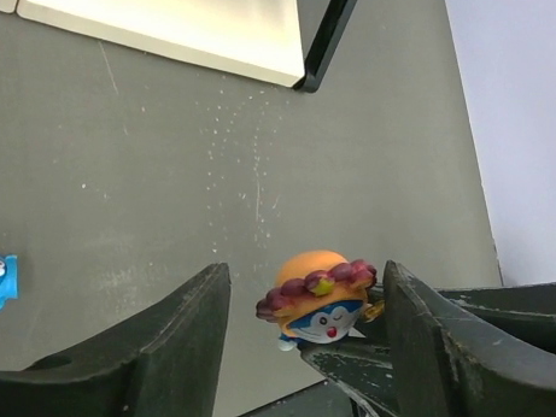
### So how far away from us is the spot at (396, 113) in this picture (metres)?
I'd say 0.577 m.

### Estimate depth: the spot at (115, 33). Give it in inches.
The camera is 13.9 in from the spot at (115, 33).

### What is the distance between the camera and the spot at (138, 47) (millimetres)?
Around 372 mm.

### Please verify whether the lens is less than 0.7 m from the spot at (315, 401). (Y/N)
Y.

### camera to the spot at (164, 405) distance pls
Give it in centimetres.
About 8.6 cm.

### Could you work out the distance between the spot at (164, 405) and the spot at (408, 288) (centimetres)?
roughly 6.4 cm

